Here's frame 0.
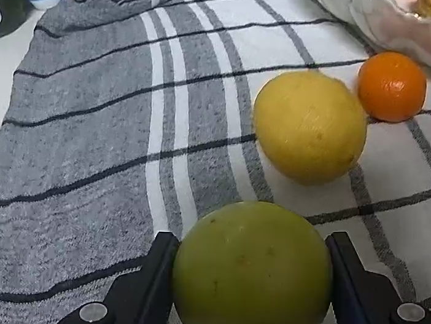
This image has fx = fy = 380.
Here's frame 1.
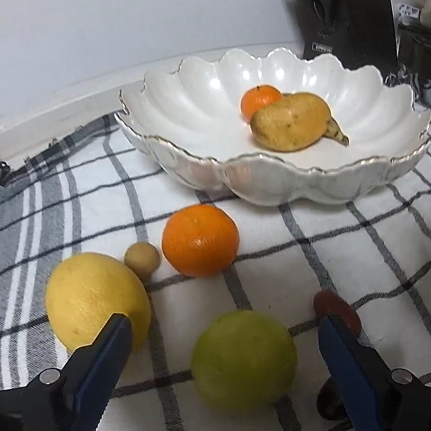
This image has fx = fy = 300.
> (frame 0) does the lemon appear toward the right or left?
right
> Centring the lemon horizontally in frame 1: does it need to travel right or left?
right
